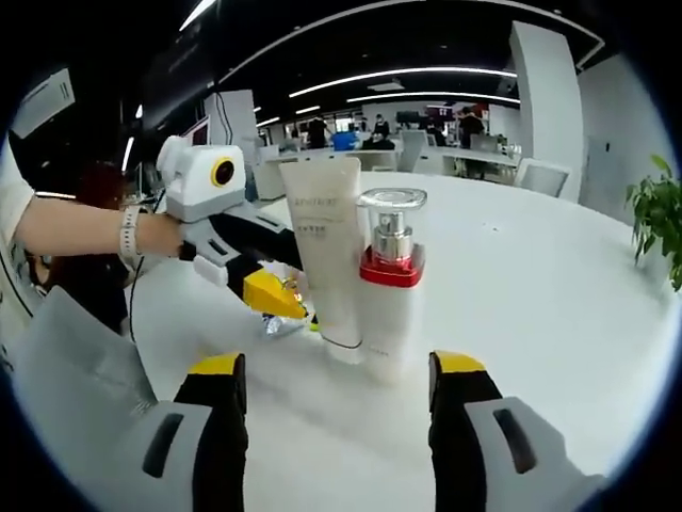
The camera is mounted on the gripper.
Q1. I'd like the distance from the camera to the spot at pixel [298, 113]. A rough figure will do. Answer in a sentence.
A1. I'd estimate 4.8 m.

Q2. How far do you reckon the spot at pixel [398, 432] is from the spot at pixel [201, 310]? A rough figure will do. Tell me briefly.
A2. Around 0.3 m, point to point.

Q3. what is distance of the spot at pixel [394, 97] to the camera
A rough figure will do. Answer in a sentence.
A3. That's 4.6 m.

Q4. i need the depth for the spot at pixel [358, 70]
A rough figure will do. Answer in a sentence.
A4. The camera is 3.7 m from the spot at pixel [358, 70].

